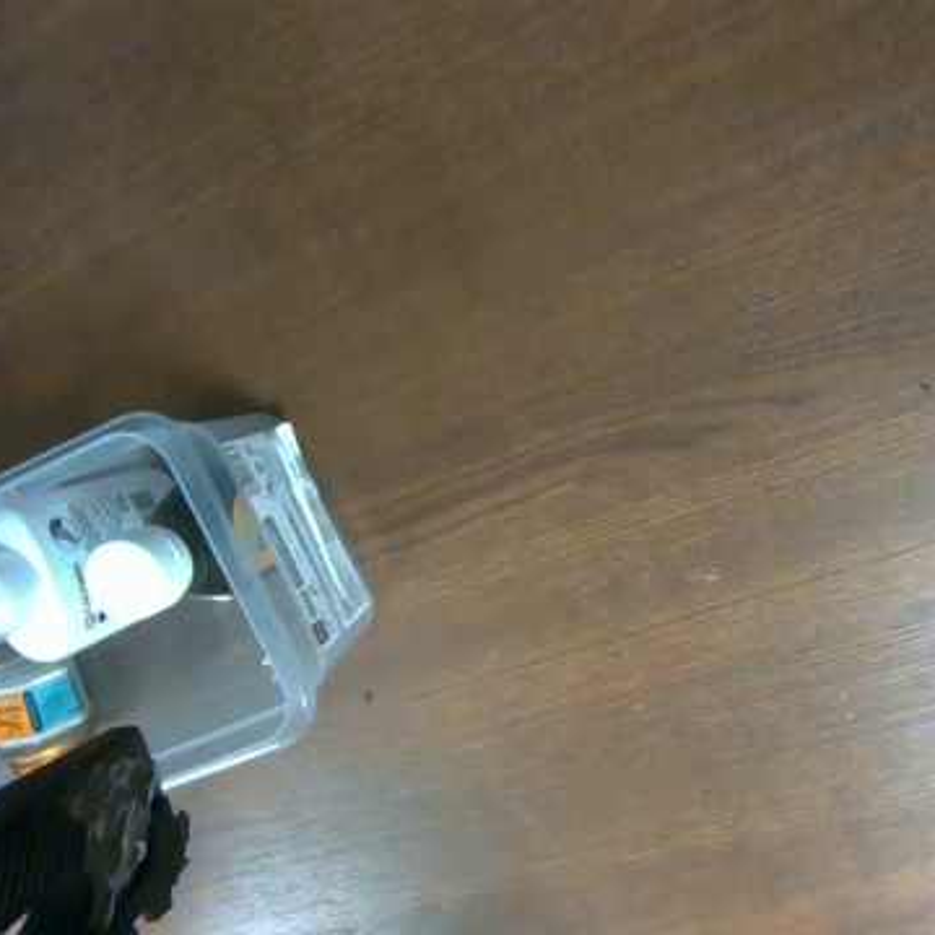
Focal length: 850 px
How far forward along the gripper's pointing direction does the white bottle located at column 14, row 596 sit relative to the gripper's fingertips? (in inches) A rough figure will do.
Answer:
7 in
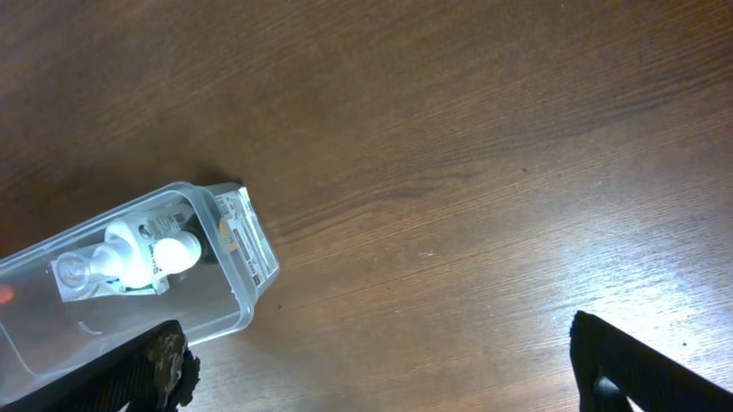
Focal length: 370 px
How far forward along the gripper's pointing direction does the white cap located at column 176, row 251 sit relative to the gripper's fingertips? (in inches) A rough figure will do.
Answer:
7 in
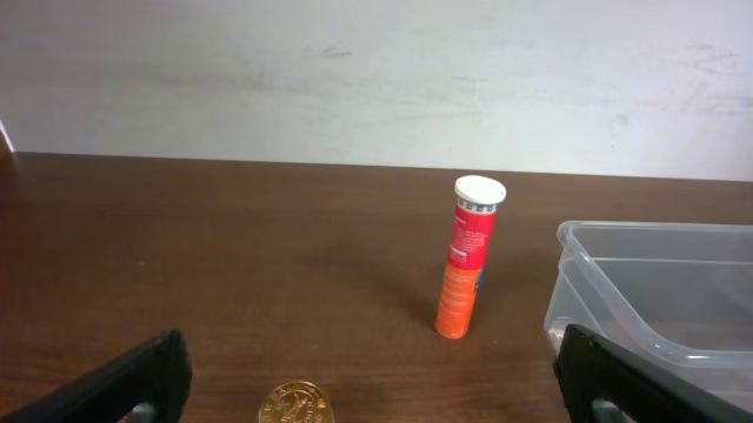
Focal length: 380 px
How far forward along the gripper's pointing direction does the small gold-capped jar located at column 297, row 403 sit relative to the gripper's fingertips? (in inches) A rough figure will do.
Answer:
3 in
